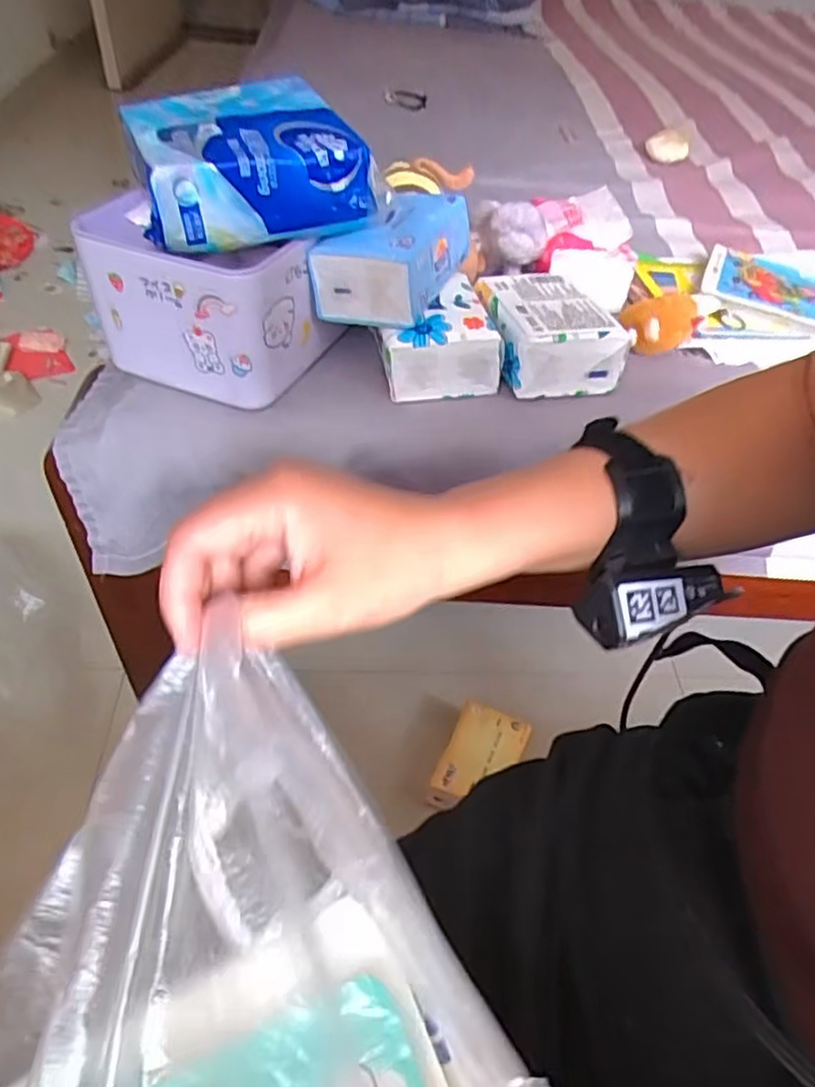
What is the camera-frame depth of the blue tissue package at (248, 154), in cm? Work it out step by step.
Edges: (144, 183), (367, 144)
True size across the line of sight ≈ 16.8 cm
Size in the image = √((367 - 144)² + (183 - 144)²) = 226 px
Focal length ≈ 680 px
Distance = focal length × true size / size in the image = 680 × 16.8 / 226 = 50.5 cm
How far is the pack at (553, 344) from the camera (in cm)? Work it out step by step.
Edges: (477, 282), (616, 387)
True size across the line of sight ≈ 15.4 cm
Size in the image = √((616 - 477)² + (387 - 282)²) = 174 px
Distance = focal length × true size / size in the image = 680 × 15.4 / 174 = 60.2 cm
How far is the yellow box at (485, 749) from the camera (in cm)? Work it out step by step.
Edges: (488, 706), (441, 809)
True size across the line of sight ≈ 14.6 cm
Size in the image = √((488 - 441)² + (809 - 706)²) = 113 px
Distance = focal length × true size / size in the image = 680 × 14.6 / 113 = 87.9 cm
